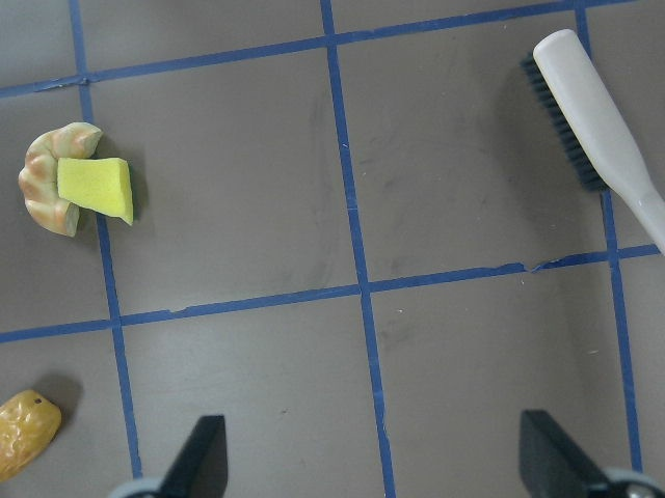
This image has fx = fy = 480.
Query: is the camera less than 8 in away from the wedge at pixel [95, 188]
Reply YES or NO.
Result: NO
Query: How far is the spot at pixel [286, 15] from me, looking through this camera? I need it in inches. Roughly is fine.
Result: 18 in
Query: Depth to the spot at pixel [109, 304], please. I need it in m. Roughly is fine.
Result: 0.47 m
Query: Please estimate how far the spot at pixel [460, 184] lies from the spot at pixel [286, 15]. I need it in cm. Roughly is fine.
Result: 23 cm
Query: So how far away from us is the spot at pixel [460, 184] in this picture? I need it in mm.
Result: 458 mm
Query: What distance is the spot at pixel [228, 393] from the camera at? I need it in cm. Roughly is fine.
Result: 47 cm
